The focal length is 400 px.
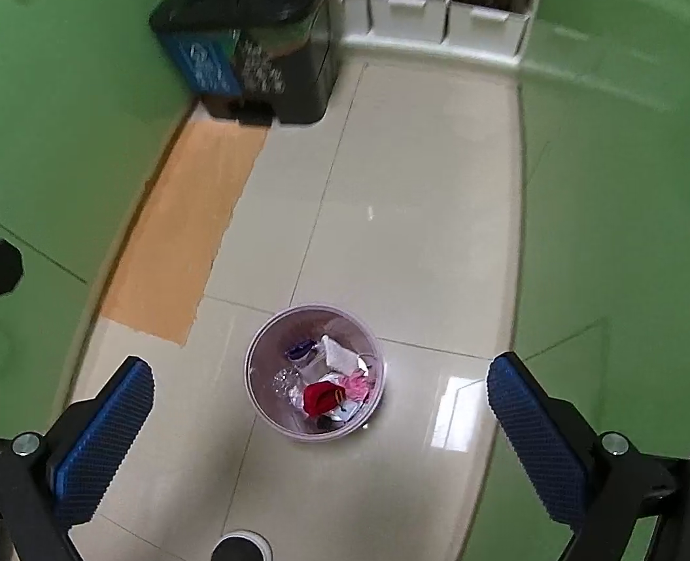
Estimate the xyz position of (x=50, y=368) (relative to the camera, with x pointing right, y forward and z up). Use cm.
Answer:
(-65.9, 72.0, -21.6)

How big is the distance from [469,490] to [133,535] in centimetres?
72.0

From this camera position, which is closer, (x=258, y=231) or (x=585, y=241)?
(x=585, y=241)

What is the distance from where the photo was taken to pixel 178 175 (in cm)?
98.3

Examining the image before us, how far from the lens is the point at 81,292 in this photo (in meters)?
0.793

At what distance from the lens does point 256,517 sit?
68.7 cm

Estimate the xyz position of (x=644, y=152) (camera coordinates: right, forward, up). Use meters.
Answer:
(0.297, 0.299, 0.115)

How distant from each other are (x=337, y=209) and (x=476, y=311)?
1.247ft

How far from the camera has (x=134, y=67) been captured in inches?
29.77

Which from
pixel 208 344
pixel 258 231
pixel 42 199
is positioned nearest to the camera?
pixel 42 199

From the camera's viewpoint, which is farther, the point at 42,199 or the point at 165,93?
the point at 165,93

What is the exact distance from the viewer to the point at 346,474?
70.8 centimetres

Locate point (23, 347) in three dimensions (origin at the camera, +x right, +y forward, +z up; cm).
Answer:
(-65.7, 63.1, -15.6)

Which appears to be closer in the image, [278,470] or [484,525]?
[484,525]

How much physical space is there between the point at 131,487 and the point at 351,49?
4.174 feet

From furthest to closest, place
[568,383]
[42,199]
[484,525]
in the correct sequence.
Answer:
[42,199] → [484,525] → [568,383]

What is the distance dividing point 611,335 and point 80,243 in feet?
3.154

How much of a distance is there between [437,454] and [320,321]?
0.345 meters

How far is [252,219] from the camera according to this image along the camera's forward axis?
3.011 feet

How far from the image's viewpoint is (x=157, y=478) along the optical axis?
724 mm

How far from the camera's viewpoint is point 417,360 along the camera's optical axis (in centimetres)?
77.3

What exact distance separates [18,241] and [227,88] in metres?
0.623

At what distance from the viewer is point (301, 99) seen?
0.907 meters
